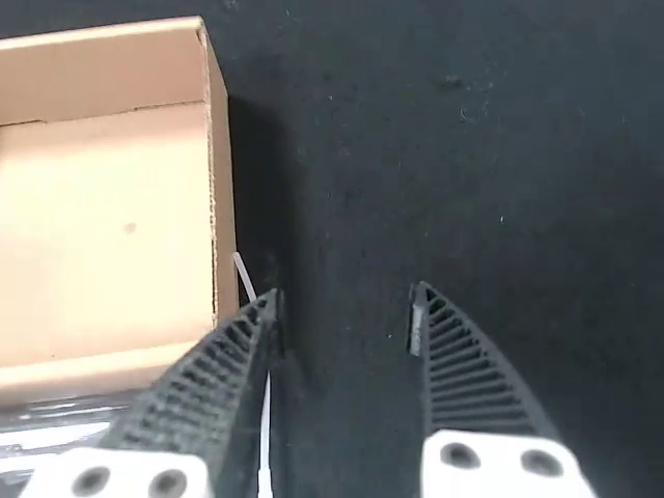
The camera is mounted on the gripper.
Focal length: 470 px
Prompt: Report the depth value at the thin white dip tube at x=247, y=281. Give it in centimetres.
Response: 20.5 centimetres

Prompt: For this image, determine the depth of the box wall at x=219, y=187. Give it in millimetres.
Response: 194 millimetres

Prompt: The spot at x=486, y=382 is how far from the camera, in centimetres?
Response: 9.5 centimetres

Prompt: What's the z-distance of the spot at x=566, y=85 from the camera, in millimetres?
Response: 238 millimetres

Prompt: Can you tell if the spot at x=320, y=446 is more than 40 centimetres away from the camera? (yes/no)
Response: no

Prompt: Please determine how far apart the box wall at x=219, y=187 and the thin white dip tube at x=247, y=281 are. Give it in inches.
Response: 1.7 inches

